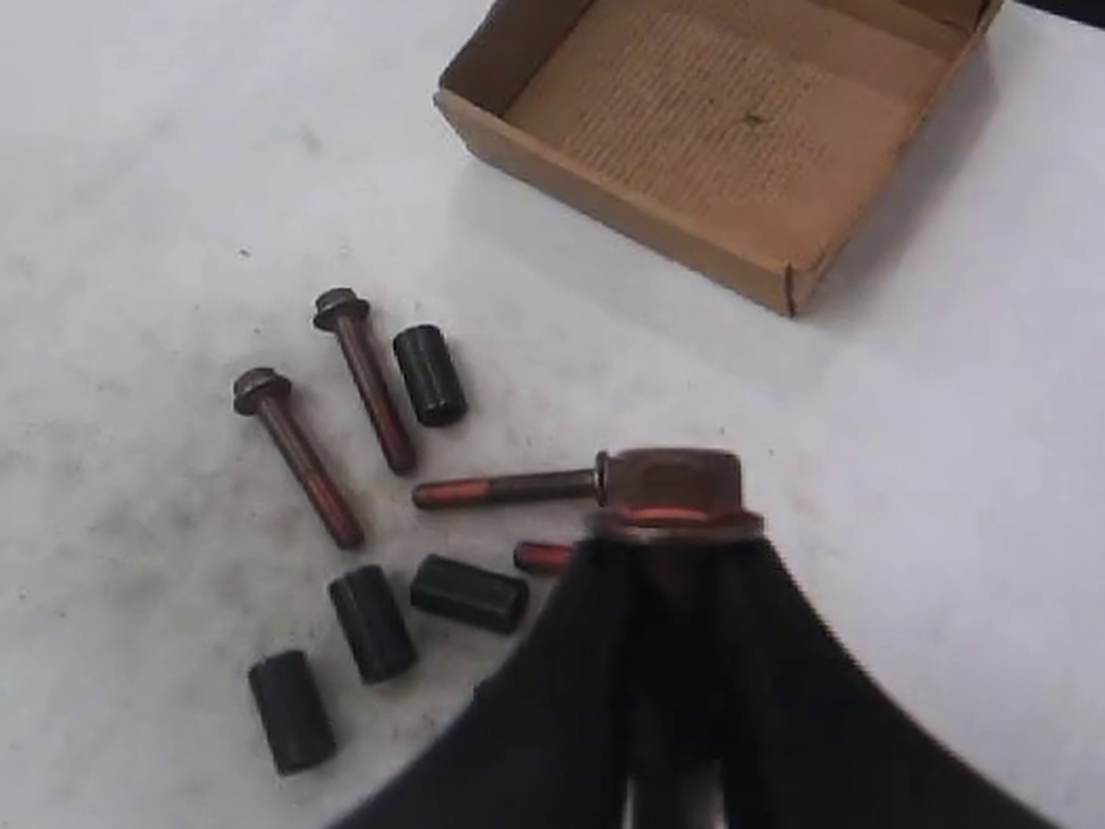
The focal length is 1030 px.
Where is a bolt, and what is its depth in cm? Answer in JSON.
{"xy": [259, 392], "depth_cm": 36.5}
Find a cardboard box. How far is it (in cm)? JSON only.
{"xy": [712, 62], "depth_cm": 41.5}
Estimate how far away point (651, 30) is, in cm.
42.4
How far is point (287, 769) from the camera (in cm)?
31.4
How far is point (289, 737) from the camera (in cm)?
31.5
